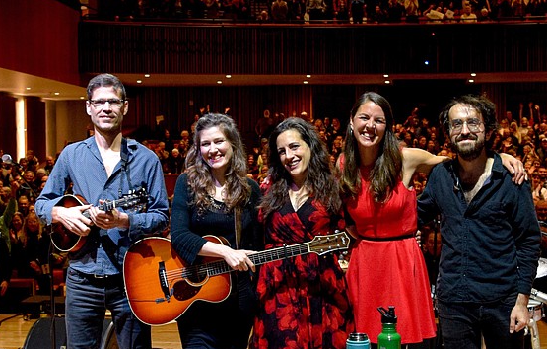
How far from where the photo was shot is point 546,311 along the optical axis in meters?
4.66

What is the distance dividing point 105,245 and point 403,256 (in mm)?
1168

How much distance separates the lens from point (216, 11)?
50.0 feet

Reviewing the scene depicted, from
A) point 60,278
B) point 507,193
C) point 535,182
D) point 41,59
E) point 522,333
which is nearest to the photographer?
point 507,193

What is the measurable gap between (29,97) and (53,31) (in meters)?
4.90

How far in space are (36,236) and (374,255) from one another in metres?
5.22

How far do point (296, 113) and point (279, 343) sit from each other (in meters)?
15.4

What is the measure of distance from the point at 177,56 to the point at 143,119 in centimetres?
429

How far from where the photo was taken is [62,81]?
1436cm

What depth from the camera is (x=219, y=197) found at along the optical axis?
3.11 m

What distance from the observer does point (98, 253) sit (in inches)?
126

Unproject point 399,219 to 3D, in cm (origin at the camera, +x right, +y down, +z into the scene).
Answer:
(48, 17, 296)

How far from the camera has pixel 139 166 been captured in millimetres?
3326

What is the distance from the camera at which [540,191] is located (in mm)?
8571

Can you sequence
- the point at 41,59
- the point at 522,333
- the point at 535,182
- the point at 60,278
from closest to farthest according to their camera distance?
the point at 522,333 < the point at 60,278 < the point at 535,182 < the point at 41,59

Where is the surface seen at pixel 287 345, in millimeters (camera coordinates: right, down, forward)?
(54, 615, 2862)

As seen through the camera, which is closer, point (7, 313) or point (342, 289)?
point (342, 289)

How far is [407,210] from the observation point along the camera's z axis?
2973 mm

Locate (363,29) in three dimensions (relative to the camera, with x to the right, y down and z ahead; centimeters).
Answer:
(167, -270, 1446)

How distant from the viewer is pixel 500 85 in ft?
57.5

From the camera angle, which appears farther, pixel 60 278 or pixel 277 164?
pixel 60 278

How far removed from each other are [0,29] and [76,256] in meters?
9.89

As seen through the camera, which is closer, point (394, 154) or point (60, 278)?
point (394, 154)
